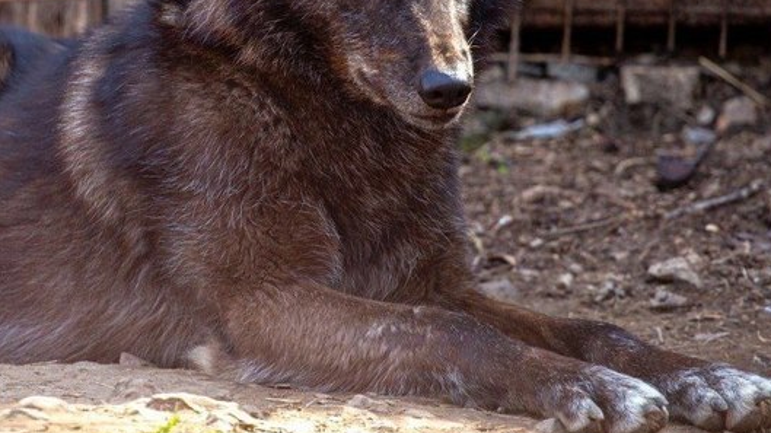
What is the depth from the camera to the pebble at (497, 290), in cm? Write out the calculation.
Edge pixels: (479, 285), (519, 294)
Physical size across the line of sight ~ 16.3 cm
Size in pixels = sqrt((519 - 479)**2 + (294 - 285)**2) = 41 px
Focal length ~ 1300 px
Distance from the camera = focal length * physical size / size in pixels = 1300 * 16.3 / 41 = 516.8 cm
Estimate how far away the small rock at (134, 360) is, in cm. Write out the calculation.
Edge pixels: (118, 358), (155, 366)
Physical size across the line of sight ~ 12.0 cm
Size in pixels = sqrt((155 - 118)**2 + (366 - 358)**2) = 38 px
Distance from the camera = focal length * physical size / size in pixels = 1300 * 12.0 / 38 = 410.5 cm
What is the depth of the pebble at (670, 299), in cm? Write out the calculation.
Edge pixels: (649, 299), (688, 299)
Physical size across the line of sight ~ 15.1 cm
Size in pixels = 688 - 649 = 39 px
Distance from the camera = focal length * physical size / size in pixels = 1300 * 15.1 / 39 = 503.3 cm
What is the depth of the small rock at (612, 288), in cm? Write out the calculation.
Edge pixels: (593, 292), (626, 292)
Physical size across the line of sight ~ 13.1 cm
Size in pixels = 626 - 593 = 33 px
Distance from the camera = focal length * physical size / size in pixels = 1300 * 13.1 / 33 = 516.1 cm
